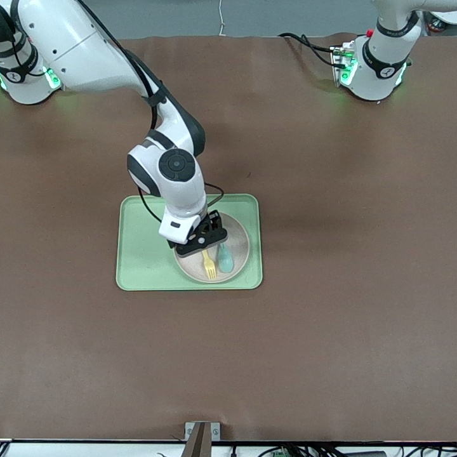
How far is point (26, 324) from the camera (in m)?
1.067
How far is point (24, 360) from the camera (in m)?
1.034
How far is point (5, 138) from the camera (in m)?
1.261
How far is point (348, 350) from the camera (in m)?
1.026
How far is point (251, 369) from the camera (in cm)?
101.6
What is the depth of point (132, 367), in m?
1.020
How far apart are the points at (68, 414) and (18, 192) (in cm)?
62.1
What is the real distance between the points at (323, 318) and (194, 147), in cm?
54.4
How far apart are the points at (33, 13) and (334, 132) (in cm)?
88.5
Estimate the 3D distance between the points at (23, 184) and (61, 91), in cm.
33.0
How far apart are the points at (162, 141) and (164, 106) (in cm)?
6.9
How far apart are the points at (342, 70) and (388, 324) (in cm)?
78.1
